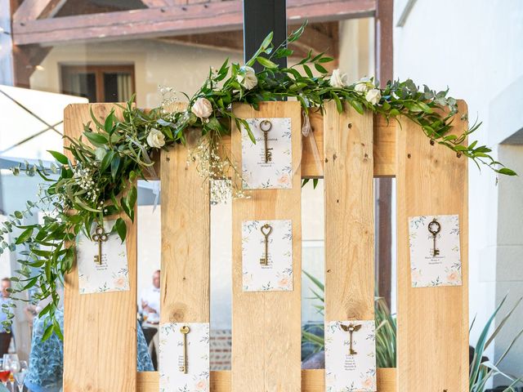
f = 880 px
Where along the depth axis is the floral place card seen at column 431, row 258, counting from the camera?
Roughly 6 feet.
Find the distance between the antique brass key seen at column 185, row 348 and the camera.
Roughly 6 feet.
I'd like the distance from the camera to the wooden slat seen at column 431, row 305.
Roughly 6 feet.
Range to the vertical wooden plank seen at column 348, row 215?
Roughly 6 feet.
